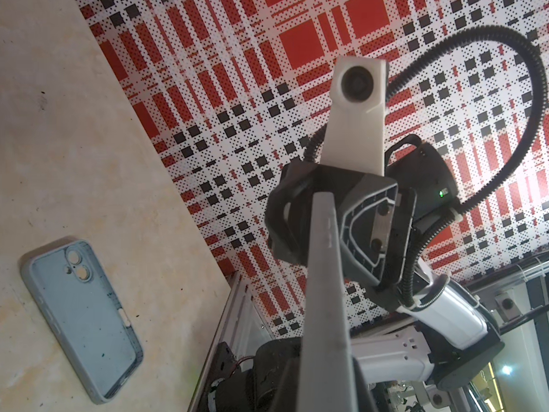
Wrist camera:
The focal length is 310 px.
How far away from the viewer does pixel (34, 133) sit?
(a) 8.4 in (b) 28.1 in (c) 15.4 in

(c) 15.4 in

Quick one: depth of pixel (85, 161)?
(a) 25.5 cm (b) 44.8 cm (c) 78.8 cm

(b) 44.8 cm

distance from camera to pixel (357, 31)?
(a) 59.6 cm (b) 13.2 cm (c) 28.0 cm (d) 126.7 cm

(a) 59.6 cm

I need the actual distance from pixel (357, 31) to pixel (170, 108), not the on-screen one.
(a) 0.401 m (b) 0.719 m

(a) 0.401 m

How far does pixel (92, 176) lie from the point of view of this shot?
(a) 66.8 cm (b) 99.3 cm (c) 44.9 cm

(c) 44.9 cm

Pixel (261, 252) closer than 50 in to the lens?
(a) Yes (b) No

(a) Yes

